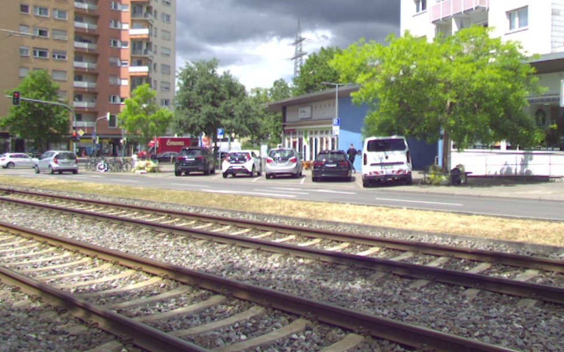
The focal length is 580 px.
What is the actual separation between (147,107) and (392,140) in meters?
22.0

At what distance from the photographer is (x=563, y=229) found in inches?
368

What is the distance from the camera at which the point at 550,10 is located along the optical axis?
27420 mm

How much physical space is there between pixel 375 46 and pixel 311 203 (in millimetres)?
10646

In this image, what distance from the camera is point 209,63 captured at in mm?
49093

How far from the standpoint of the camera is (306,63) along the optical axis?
71.6 metres

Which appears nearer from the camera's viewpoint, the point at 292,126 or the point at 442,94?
the point at 442,94

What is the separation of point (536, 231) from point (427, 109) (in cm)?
1300

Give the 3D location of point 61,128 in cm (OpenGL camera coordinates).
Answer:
(-2780, 587, -7554)

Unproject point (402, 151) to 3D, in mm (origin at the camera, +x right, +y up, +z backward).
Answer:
(4678, 944, -22324)

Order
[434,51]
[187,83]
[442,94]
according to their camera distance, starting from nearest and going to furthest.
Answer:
[442,94], [434,51], [187,83]

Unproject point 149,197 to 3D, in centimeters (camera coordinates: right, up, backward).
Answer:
(-375, -57, -1703)

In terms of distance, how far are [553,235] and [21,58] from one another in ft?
269

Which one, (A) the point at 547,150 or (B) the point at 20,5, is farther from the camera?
(B) the point at 20,5

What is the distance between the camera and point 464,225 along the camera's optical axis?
10.0m

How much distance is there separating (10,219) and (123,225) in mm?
3233

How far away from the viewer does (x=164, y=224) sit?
11.5 metres

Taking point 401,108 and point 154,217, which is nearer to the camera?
point 154,217

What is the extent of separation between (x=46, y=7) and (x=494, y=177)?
73.0 metres

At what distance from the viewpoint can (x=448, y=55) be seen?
2336cm

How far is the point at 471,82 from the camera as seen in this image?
19.7 m

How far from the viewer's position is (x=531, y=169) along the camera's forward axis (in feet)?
84.2

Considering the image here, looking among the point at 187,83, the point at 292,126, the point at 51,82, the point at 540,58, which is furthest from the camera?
the point at 51,82
